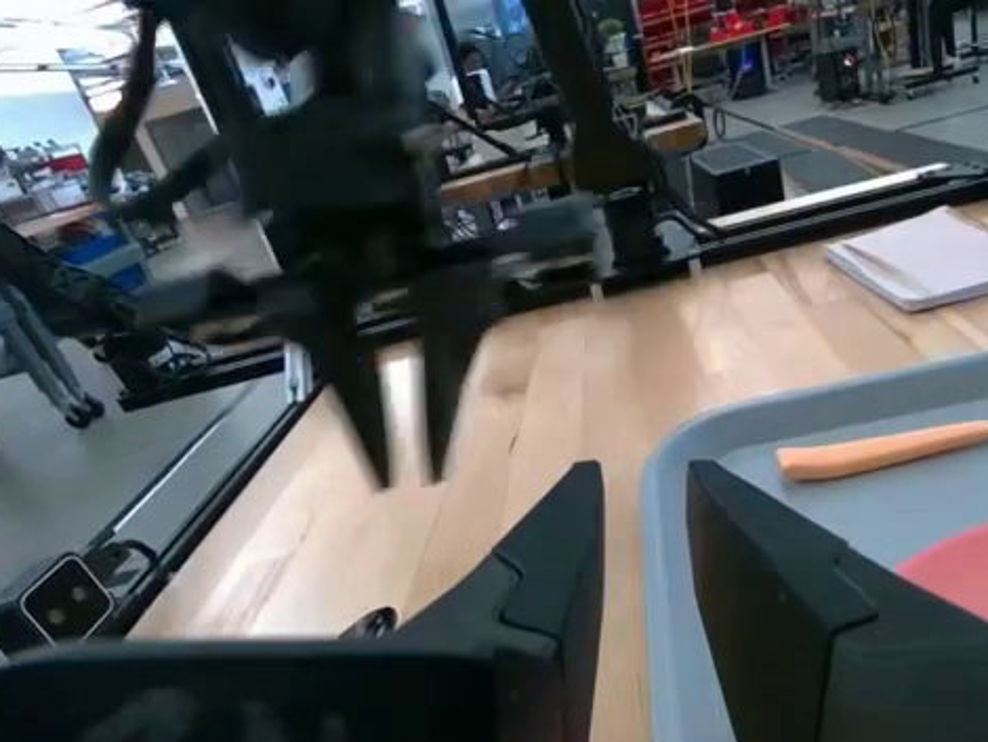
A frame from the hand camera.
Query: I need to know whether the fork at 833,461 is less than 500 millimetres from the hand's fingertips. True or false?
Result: true
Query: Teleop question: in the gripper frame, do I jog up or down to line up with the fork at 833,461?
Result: down
